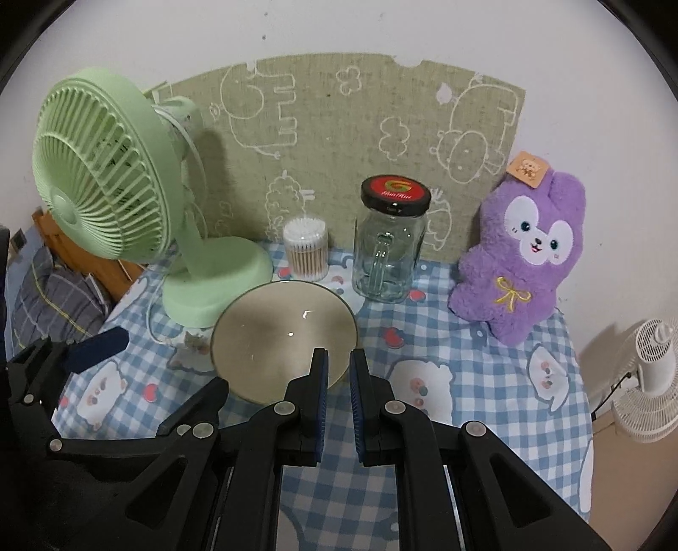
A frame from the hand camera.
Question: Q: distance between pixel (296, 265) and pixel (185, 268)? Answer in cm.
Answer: The direct distance between pixel (296, 265) and pixel (185, 268) works out to 16.8 cm.

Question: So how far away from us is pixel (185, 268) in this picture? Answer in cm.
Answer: The camera is separated from pixel (185, 268) by 33.1 cm.

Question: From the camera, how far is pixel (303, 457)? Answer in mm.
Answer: From the viewpoint of this photo, pixel (303, 457) is 63 mm away.

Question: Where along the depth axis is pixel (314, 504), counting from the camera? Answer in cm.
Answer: The depth of pixel (314, 504) is 16.5 cm.

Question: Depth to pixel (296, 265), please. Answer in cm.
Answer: From the viewpoint of this photo, pixel (296, 265) is 32.7 cm away.

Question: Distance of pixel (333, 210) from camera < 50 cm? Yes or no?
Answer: yes

